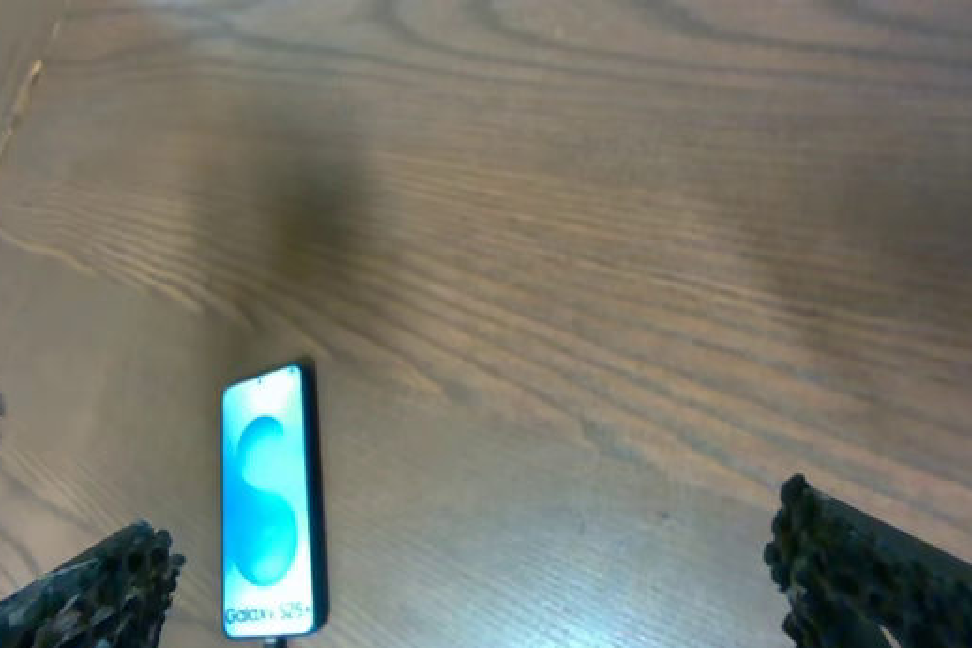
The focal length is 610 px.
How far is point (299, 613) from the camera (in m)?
0.34
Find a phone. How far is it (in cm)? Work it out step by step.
Position in the image: (274, 562)
Endpoints: (262, 374), (276, 635)
Apparent size = √((276 - 262)² + (635 - 374)²) = 261 px
True size ≈ 15.5 cm
Depth = focal length · true size / apparent size = 610 · 15.5 / 261 = 36.2 cm
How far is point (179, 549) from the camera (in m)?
0.41
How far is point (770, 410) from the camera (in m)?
0.26
